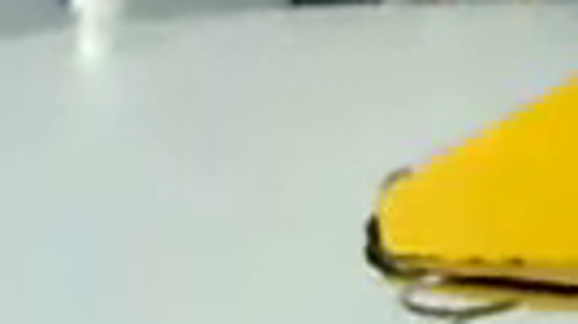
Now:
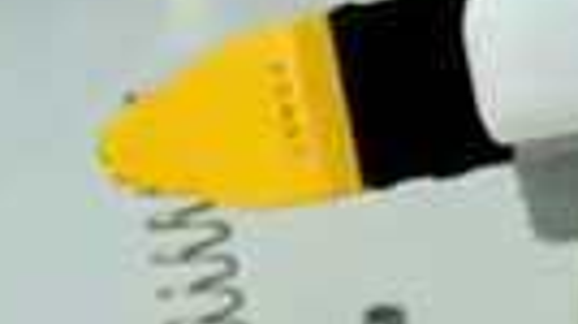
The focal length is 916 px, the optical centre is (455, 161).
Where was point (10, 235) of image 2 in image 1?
out of view
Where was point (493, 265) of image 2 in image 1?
out of view
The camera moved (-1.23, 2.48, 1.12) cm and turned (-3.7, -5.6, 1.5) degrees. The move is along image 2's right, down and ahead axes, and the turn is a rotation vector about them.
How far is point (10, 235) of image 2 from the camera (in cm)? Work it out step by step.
Match in image 1: out of view, so can't triangulate
Estimated depth ≈ 39.6 cm
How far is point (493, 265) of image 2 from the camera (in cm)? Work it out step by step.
Match in image 1: out of view, so can't triangulate
Estimated depth ≈ 38.5 cm
